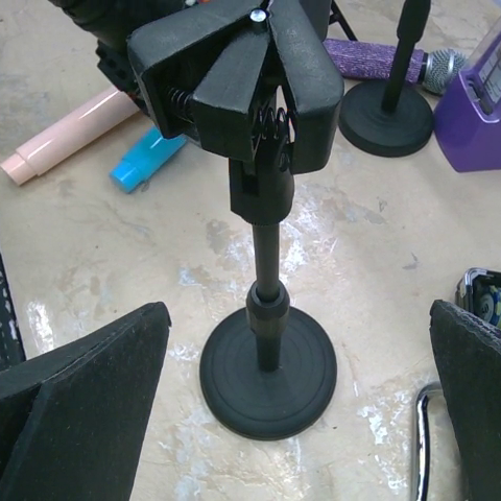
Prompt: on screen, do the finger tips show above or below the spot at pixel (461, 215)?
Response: Below.

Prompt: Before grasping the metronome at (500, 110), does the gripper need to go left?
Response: No.

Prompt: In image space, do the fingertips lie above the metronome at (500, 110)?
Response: No.

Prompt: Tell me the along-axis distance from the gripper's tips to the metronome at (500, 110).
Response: 31.8 cm.

